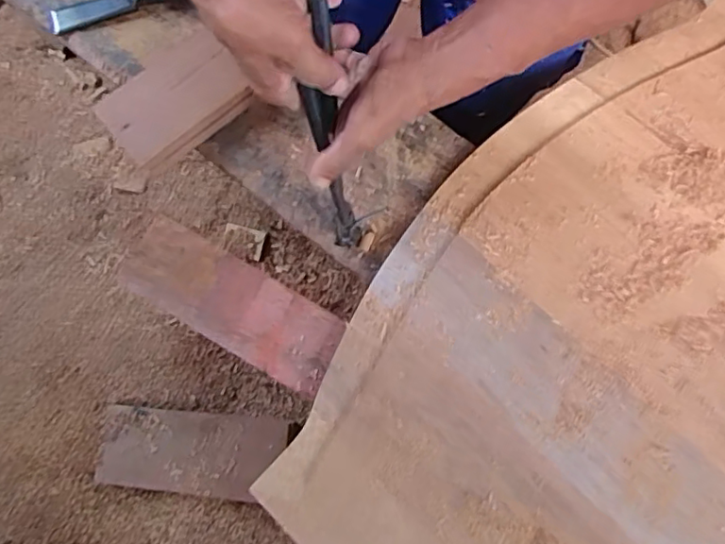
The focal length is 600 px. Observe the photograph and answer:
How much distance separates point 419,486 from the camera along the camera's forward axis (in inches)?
19.77

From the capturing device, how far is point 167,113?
0.585 m

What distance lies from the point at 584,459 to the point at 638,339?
0.380ft

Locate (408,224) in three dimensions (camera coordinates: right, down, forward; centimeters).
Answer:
(4.5, -4.7, 58.8)

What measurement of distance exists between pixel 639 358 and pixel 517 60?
0.282 m

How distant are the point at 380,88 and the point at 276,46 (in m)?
0.085

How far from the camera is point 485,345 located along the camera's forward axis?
20.89 inches

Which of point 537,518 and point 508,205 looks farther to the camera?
point 508,205

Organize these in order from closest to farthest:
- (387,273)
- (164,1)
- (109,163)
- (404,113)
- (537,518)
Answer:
(404,113) → (537,518) → (387,273) → (164,1) → (109,163)

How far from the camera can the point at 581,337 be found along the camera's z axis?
53.4 cm

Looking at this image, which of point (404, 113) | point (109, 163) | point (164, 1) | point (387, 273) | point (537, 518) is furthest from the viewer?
point (109, 163)

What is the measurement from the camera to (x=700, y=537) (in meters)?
0.486

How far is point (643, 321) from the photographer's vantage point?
53.2 centimetres

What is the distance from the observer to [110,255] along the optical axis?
2.440ft

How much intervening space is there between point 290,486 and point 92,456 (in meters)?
0.273

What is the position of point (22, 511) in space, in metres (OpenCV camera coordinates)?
(-0.358, 0.251, 0.634)

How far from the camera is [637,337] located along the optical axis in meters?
0.530

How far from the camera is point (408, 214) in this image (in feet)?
1.933

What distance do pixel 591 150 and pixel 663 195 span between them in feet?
0.258

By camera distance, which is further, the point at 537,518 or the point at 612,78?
the point at 612,78

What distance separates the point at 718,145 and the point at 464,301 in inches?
11.47

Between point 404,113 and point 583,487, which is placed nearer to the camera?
point 404,113

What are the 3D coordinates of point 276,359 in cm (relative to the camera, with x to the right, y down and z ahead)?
(-8.1, 8.2, 56.4)
